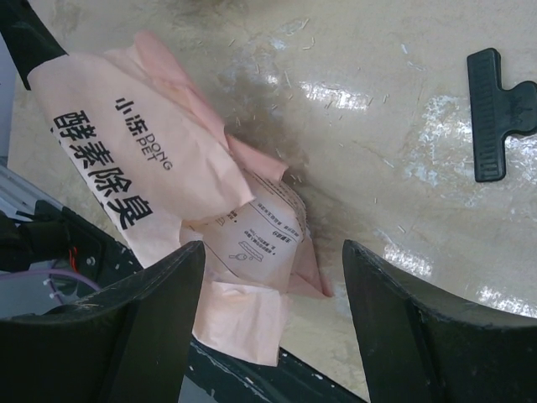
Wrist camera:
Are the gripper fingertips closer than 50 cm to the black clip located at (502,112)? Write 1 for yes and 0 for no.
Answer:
1
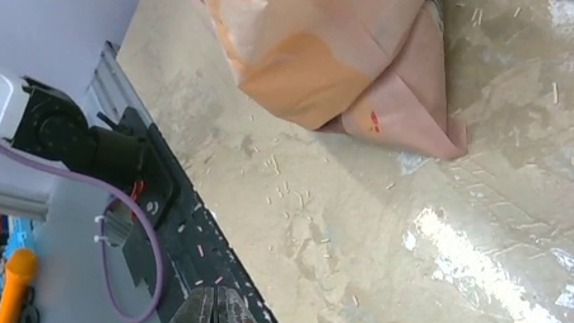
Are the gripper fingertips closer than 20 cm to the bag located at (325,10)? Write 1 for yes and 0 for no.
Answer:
1
